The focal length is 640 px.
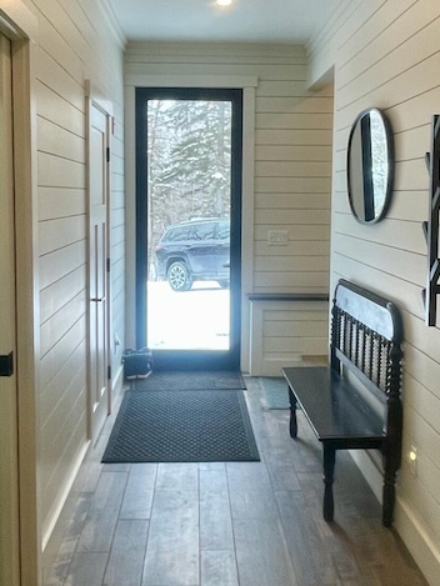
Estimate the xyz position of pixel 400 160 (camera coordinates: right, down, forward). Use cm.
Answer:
(82, -60, 287)

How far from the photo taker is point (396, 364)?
2.86 m

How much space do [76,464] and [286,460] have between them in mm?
1194

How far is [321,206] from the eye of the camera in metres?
5.33

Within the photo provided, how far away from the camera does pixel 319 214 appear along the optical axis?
17.5 feet

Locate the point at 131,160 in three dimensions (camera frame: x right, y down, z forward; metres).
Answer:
(-0.74, -1.12, 5.30)

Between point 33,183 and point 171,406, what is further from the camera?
point 171,406

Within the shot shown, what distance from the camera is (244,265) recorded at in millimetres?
5362

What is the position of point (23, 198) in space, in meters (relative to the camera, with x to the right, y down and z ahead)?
(-0.68, -0.33, 2.18)

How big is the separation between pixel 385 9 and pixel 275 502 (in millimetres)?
2461

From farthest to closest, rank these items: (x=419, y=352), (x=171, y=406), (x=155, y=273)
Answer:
(x=155, y=273) → (x=171, y=406) → (x=419, y=352)

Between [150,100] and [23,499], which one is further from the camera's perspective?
[150,100]

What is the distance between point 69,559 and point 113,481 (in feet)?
2.44

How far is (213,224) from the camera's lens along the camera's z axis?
17.8ft

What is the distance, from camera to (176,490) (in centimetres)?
333

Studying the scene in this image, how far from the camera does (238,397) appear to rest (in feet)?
15.9

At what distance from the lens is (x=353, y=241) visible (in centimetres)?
375

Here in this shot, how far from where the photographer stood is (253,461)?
12.1ft

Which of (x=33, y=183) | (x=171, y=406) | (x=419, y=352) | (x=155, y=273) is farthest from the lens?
(x=155, y=273)

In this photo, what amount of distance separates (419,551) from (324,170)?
3.37m

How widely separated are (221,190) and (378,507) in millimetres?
3047

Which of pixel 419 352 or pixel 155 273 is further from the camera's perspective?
pixel 155 273

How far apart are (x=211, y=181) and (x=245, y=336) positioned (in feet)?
4.45
